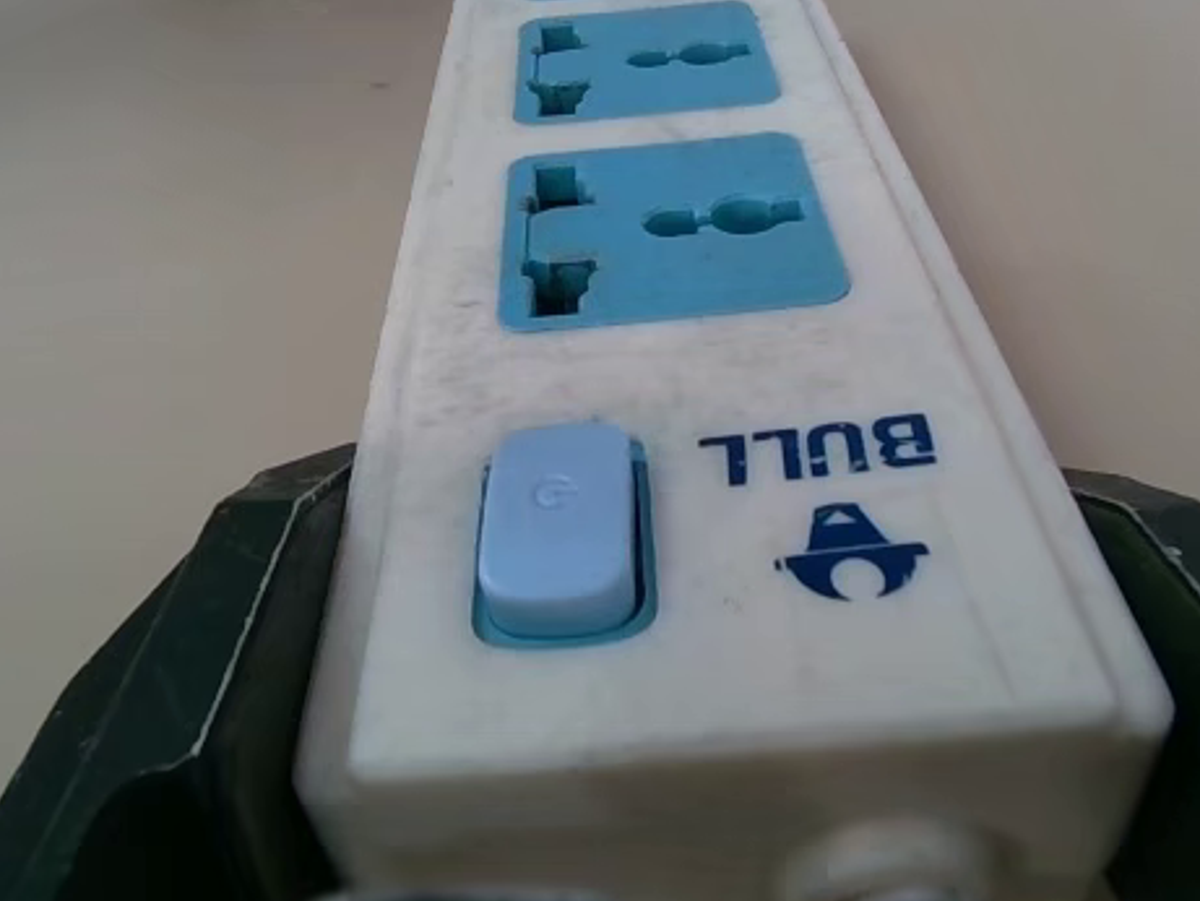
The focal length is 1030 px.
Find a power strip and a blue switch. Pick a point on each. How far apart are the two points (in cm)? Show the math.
Power strip: pixel (766, 647), depth ≈ 6.6 cm
Blue switch: pixel (558, 511), depth ≈ 7.0 cm
Offset across the image ≈ 1.6 cm
Depth offset = 7.0 − 6.6 = 0.4 cm
Total distance = √(offset across the image² + depth offset²) = √(1.6² + 0.4²) = 1.6 cm
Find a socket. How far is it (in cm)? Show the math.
Position in the image: (646, 233)
Opposite edges: (502, 247), (823, 215)
Apparent span = √((823 − 502)² + (247 − 215)²) = 323 px
Real span ≈ 3.2 cm
Distance from the camera = focal length × real span / apparent span = 1030 × 3.2 / 323 = 10.2 cm
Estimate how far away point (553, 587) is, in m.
0.066
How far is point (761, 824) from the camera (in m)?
0.065
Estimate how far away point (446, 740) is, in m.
0.062
